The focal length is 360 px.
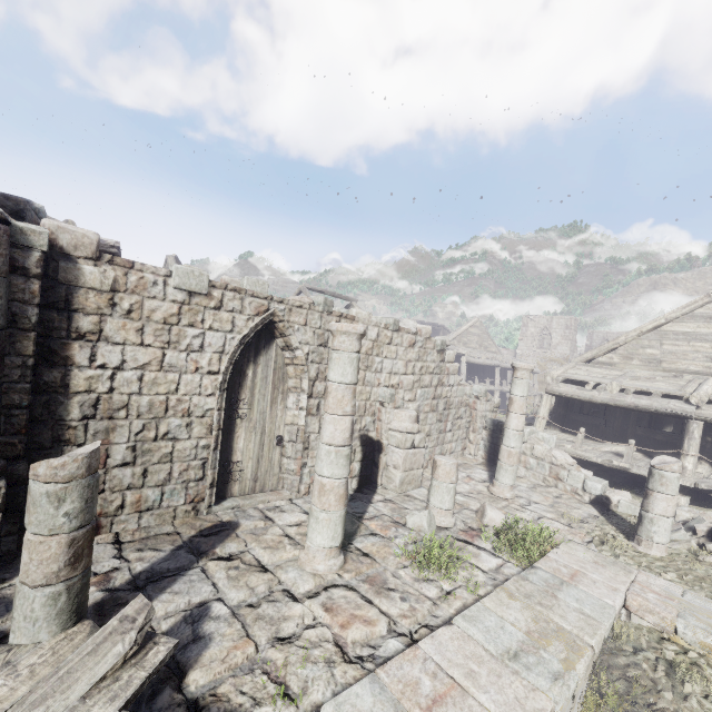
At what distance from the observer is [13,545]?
5.01m

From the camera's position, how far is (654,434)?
44.0ft

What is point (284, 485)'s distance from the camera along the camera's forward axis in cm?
836

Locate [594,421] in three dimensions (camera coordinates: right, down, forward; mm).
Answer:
(10044, 2739, 14984)

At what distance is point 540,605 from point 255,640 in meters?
3.93

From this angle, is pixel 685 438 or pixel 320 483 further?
pixel 685 438

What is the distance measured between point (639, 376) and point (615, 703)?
40.2ft

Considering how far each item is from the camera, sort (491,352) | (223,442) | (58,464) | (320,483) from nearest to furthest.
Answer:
(58,464) < (320,483) < (223,442) < (491,352)

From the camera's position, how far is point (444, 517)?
8.01 meters

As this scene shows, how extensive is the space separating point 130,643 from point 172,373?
4092mm

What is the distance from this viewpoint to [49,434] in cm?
535

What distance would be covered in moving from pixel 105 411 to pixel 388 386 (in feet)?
22.3

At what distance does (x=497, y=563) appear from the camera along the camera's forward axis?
22.3 ft

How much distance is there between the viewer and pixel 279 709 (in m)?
3.46

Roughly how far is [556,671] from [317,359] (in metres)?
6.51

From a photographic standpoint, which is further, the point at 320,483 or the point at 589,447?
the point at 589,447

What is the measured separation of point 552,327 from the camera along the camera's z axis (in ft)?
143

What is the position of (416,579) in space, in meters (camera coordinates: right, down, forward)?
(0.99, 3.64, 5.82)

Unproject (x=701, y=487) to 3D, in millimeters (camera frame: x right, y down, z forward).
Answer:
(10097, 3854, 10406)

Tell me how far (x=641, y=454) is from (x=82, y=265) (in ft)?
57.8

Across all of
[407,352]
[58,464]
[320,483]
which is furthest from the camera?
[407,352]

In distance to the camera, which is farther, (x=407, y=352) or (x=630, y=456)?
(x=630, y=456)

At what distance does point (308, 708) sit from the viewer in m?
3.50
